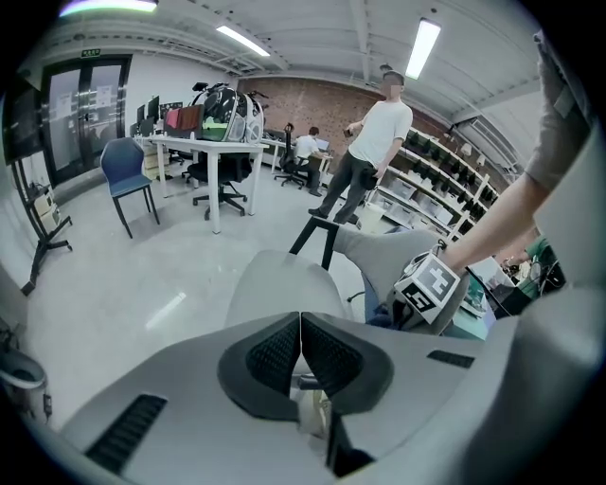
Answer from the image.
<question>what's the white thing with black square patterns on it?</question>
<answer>a cube with printed markers</answer>
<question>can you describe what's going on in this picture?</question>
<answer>it's a wide fisheye view of a bright workspace with a shiny pale floor, desks, chairs and a brick wall at the back. someone in a white t-shirt is standing near some shelves while another person sits working at a desk. a dark two-fingered gripper pokes in at the bottom, and an arm reaches in from the right.</answer>
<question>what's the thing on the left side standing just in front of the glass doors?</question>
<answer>it's a blue chair with dark legs.</answer>
<question>How far are the standing person at (374, 142) and the spot at (281, 298) from each other? No need to be exact.</question>
<answer>about 148 centimeters</answer>
<question>Looking at this photo, what's the depth of the standing person at (374, 142)? No need to be exact.</question>
<answer>about 107 centimeters</answer>
<question>Which is closer to the camera if you compare the white desk at (204, 146) and the spot at (376, 237)?</question>
<answer>the spot at (376, 237)</answer>
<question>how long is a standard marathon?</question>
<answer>a marathon is about 42.2 kilometres, or 26.2 miles.</answer>
